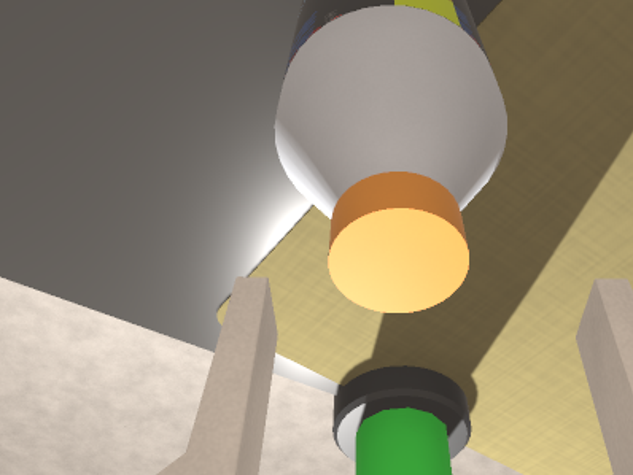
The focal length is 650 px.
Is the gripper's aim off the bottle at 390,113 by no more than 0.04 m?
Answer:
yes
The spot at 15,140, left or right of the fingertips, and how much in m? Tell me briefly.
Answer:
About 0.188 m to the left.
Is the fingertip distance to the spot at 355,70 shorter than 0.032 m?
Answer:
no
What's the fingertip-to-target distance if the target is the spot at 487,339 in m? Tell me briefly.
Answer:
0.286 m from the fingertips.
